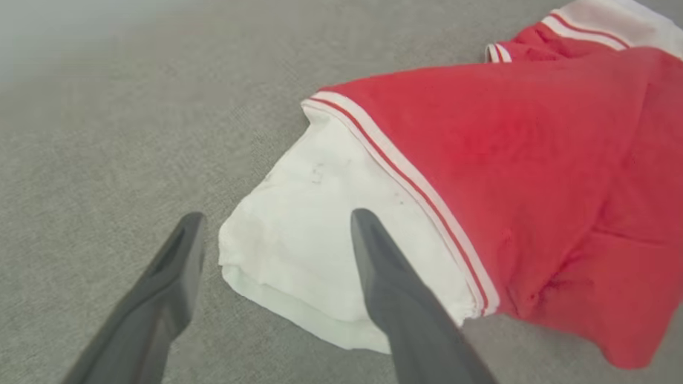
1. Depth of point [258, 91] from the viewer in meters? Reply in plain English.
0.259 m from the camera.
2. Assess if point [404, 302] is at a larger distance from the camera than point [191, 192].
no
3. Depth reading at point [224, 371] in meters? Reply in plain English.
Somewhere near 0.178 m.
